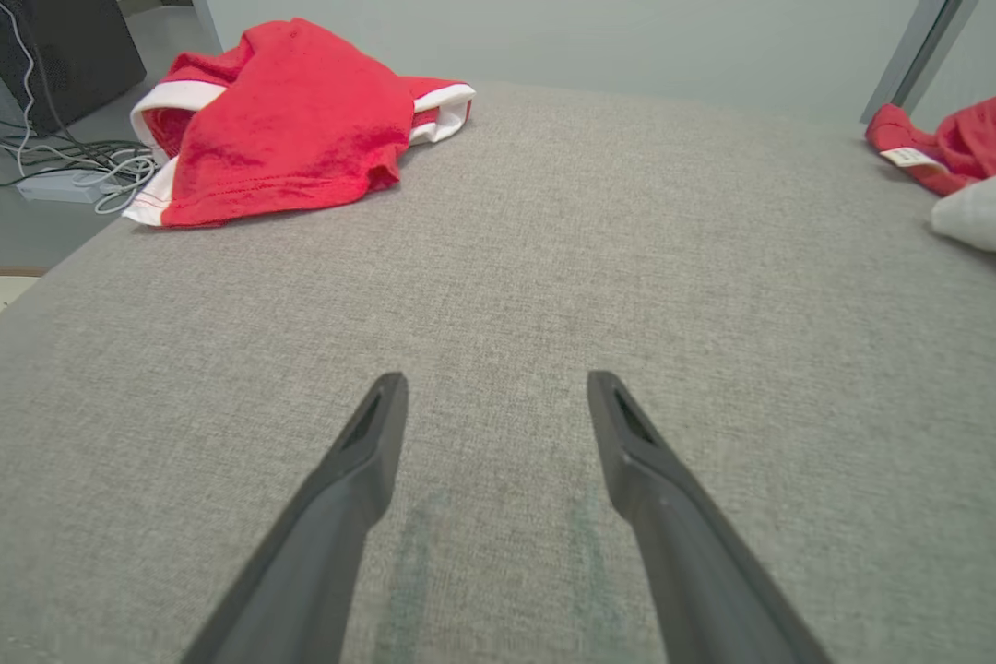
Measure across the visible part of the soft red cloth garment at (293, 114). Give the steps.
Physical size ≈ 20.9 cm
Opposite edges: (141, 140), (468, 86)
Apparent size = √((468 − 141)² + (140 − 86)²) = 331 px
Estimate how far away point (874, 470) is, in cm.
14.2
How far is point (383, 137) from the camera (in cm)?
25.5
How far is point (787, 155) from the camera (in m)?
0.286
